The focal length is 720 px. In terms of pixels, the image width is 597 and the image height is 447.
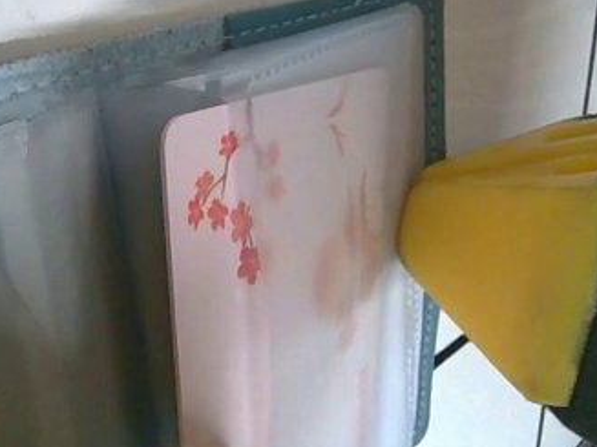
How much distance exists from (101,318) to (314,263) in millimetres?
34

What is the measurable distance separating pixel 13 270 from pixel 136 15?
0.03m

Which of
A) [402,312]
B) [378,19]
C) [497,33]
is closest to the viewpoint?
[378,19]

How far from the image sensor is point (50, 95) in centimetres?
7.5

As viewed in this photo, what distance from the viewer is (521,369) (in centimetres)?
10.7

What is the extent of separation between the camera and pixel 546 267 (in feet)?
0.34

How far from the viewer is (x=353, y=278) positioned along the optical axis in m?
0.12

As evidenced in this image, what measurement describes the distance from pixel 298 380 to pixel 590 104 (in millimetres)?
161

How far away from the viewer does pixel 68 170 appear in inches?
3.09

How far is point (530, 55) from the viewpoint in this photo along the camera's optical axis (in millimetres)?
186

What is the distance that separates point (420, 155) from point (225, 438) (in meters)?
0.07

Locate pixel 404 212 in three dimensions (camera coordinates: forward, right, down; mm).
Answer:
(132, 18, -2)

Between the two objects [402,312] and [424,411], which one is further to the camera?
[424,411]

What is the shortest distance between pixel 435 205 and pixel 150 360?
5.5 centimetres

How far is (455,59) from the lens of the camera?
0.509 feet

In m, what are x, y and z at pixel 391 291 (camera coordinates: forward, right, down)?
(0.134, 0.016, 0.012)

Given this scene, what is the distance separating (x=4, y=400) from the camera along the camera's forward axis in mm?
78

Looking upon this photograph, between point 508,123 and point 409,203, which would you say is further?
point 508,123

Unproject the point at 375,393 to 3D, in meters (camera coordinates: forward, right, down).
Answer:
(0.134, 0.013, 0.031)

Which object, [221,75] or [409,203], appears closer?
[221,75]

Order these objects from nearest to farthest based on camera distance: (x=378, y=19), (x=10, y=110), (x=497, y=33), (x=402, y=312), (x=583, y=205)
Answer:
(x=10, y=110)
(x=583, y=205)
(x=378, y=19)
(x=402, y=312)
(x=497, y=33)

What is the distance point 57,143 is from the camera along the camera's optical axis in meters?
0.08

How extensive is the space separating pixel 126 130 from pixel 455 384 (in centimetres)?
13.8
